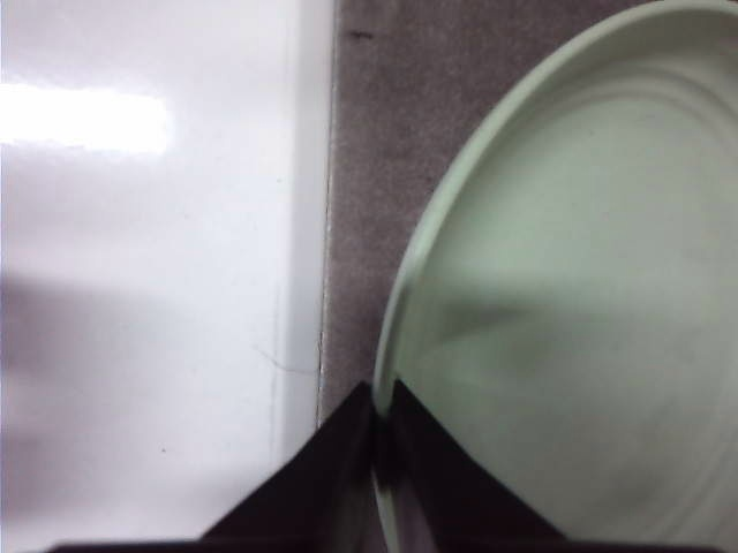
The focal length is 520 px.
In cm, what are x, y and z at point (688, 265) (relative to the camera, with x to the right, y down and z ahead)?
(9.3, -0.3, 15.7)

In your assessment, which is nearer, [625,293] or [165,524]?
[625,293]

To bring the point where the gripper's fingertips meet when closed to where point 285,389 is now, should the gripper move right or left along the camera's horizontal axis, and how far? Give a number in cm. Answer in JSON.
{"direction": "left", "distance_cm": 3.5}

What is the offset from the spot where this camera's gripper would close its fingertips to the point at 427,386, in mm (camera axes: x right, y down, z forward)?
(12, -1, 12)

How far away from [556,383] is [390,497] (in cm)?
7.1

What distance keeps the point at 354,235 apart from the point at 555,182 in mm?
82

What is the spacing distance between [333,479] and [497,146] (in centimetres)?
7.7

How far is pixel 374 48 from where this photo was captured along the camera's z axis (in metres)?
0.19

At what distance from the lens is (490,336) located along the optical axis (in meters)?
0.14

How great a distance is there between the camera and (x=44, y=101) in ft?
0.56

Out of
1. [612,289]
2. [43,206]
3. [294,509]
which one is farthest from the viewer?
[43,206]

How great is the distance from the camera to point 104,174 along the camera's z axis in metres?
0.18

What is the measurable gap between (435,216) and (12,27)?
0.523ft

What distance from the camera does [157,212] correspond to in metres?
0.18

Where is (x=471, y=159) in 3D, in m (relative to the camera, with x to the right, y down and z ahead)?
(0.019, -0.023, 0.104)

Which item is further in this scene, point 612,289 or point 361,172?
point 361,172

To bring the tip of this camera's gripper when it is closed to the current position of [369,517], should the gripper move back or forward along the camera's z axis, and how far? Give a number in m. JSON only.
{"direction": "forward", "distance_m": 0.024}

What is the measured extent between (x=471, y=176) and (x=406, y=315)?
32 mm

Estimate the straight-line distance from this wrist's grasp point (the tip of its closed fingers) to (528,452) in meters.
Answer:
0.06

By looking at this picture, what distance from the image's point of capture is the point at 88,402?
0.18m

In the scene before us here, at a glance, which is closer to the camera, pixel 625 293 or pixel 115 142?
pixel 625 293

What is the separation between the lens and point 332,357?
19.4 centimetres

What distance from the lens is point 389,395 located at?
0.364 feet

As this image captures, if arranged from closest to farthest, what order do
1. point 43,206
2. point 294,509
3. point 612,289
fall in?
point 294,509 → point 612,289 → point 43,206

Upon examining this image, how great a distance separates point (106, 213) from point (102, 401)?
6.6 cm

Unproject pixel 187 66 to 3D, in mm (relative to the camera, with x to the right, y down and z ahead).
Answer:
(-65, -71, 178)

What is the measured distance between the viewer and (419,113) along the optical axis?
0.623 ft
